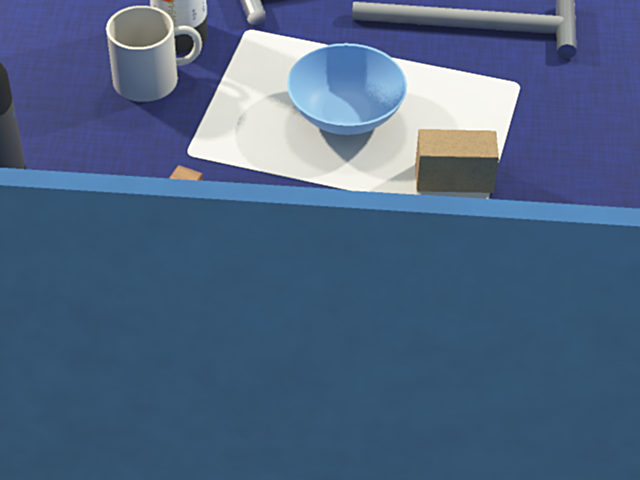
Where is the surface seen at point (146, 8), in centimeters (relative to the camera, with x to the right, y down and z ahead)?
(-23.1, -30.9, 194.1)

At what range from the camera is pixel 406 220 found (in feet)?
3.995

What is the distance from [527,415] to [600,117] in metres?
0.652

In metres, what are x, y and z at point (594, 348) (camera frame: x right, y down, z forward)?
(0.251, 0.099, 1.329)

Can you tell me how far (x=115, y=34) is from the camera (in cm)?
194.6

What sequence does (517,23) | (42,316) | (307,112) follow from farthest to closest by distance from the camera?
(517,23) > (307,112) > (42,316)

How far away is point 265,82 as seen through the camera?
77.96 inches

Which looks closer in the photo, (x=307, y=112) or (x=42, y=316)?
(x=42, y=316)

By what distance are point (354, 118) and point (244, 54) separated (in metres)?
0.199

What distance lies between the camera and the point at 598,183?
1866mm

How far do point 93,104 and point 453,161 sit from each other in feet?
1.631

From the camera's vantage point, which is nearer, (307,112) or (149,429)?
(149,429)

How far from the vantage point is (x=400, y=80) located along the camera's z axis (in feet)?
6.305

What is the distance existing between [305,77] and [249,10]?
16.7 cm

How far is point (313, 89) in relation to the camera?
1.952m

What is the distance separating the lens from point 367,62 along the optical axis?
1.959 metres

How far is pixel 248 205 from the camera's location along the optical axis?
121.8 centimetres
